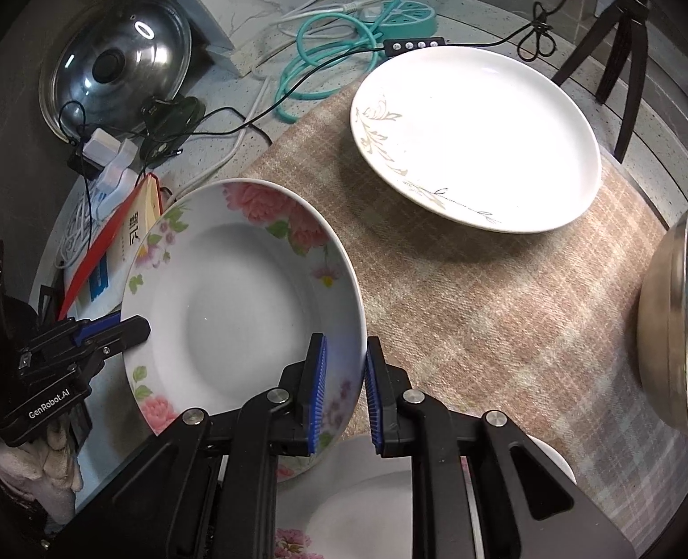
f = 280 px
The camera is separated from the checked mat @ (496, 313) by 13.9 cm.
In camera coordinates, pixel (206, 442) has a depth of 6.2 cm.
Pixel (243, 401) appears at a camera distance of 15.1 cm.
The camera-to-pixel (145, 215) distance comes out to 23.4 cm.
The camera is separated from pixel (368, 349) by 11.0 cm.
